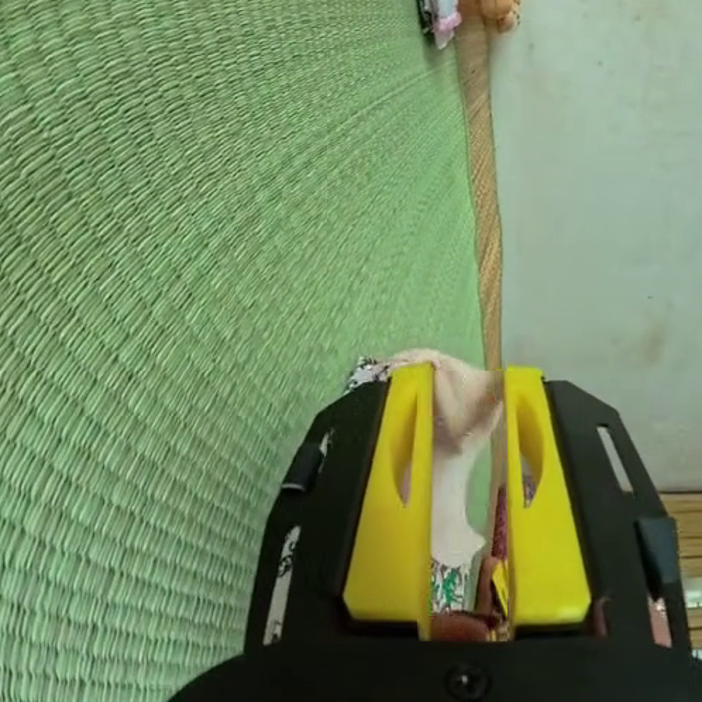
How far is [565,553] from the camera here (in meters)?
0.059

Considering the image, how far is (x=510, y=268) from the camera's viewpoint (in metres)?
1.235

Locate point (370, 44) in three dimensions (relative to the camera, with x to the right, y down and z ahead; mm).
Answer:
(-2, -266, 292)

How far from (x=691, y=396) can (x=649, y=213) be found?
3.307 feet

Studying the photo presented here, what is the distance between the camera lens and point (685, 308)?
1.046m

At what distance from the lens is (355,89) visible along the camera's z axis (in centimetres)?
28.2

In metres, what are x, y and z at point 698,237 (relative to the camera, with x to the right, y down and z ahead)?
(1.023, -0.384, 0.859)

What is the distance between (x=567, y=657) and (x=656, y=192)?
1.245 metres

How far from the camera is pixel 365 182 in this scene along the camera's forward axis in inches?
12.35

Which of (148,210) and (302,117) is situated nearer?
(148,210)

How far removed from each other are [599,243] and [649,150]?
340 mm

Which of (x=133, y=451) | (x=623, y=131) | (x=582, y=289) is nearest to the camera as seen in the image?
(x=133, y=451)

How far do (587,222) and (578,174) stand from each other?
163mm

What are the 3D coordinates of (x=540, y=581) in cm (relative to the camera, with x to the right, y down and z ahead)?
(3.1, 4.1, 5.6)

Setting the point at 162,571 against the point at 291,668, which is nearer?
the point at 291,668

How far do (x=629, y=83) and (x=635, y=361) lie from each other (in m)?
1.089

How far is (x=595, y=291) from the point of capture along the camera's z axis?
116.7cm

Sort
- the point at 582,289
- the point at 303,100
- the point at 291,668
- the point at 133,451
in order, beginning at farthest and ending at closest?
the point at 582,289 > the point at 303,100 > the point at 133,451 > the point at 291,668

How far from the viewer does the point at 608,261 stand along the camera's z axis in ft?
3.499

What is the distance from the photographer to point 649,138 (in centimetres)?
74.8

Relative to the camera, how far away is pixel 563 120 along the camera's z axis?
827mm

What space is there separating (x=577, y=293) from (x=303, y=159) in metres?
1.261

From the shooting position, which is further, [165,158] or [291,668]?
[165,158]
